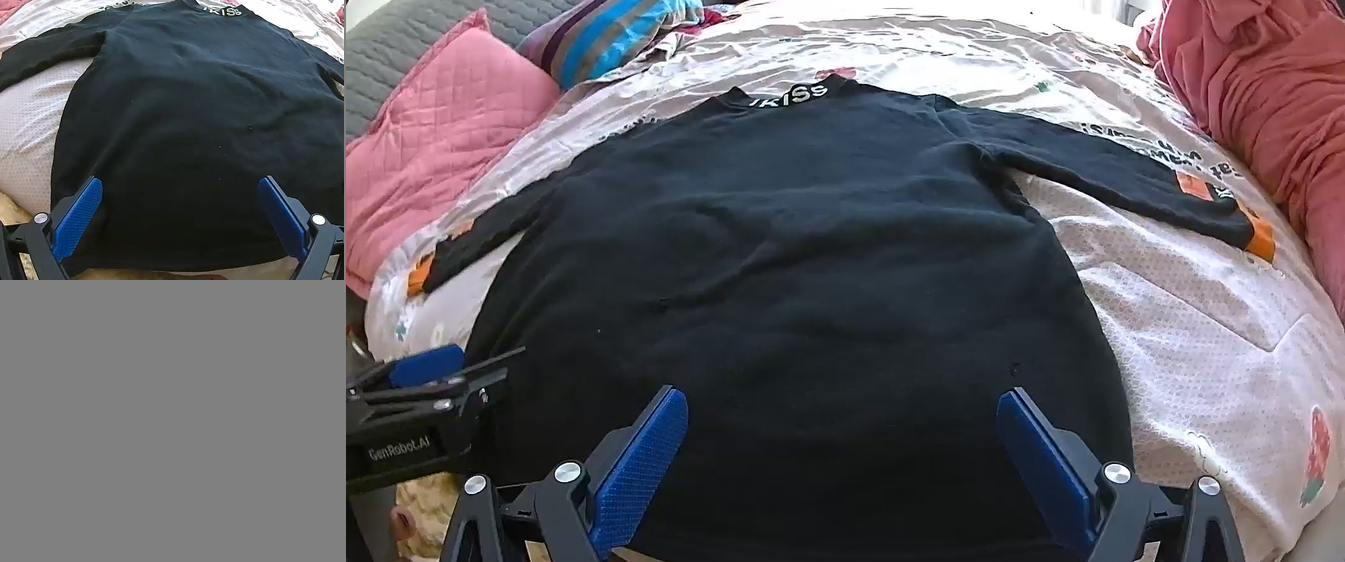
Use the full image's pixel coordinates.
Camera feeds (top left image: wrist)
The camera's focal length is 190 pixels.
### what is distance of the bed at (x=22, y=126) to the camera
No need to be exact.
Around 17 centimeters.

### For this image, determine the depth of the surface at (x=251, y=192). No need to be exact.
The camera is 16 centimeters from the surface at (x=251, y=192).

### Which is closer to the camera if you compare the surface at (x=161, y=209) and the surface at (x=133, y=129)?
Pretty sure it's the surface at (x=161, y=209).

